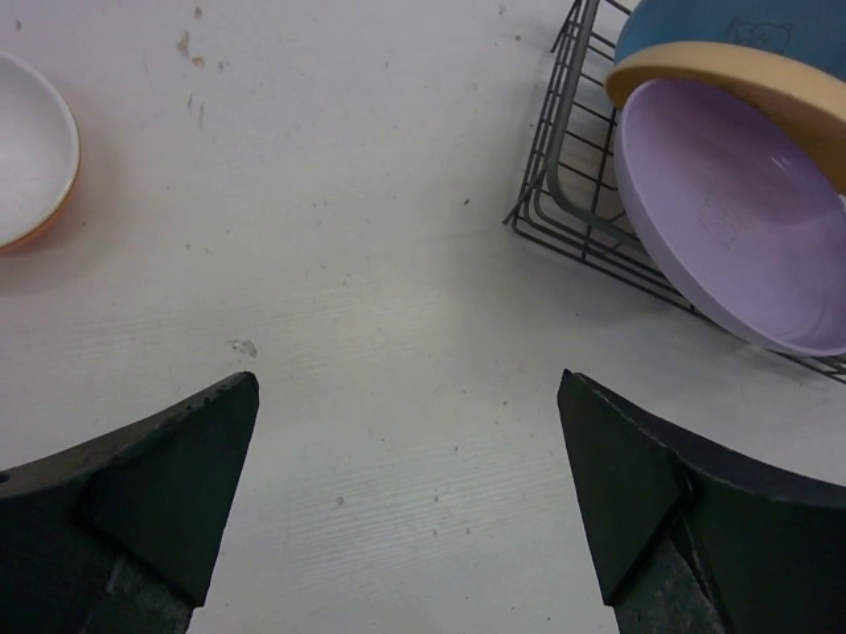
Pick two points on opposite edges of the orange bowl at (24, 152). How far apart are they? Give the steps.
Real size ≈ 8.4 cm
Edge pixels: (40, 73), (40, 233)
Size in the image = 233 − 73 = 160 px
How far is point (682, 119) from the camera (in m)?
0.33
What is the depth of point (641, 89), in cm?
31.3
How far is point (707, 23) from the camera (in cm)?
34.8
